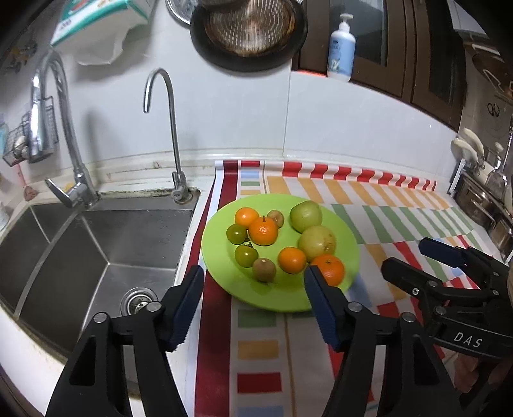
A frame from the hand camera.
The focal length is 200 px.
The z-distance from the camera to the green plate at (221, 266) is nine inches.
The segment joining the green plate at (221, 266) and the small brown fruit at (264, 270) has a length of two inches.
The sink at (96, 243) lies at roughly sixteen inches from the camera.
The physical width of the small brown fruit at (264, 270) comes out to one inch.
